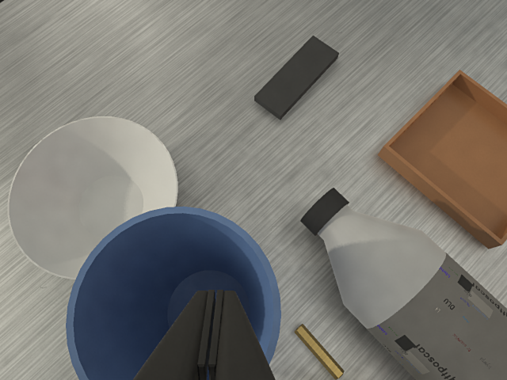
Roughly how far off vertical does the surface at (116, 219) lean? 90°
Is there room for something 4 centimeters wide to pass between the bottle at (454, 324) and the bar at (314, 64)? yes
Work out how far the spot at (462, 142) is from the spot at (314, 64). 12 centimeters
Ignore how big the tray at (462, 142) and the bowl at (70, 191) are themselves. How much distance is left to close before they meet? 14 centimeters
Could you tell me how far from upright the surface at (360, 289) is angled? 35°
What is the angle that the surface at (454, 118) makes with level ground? 0°
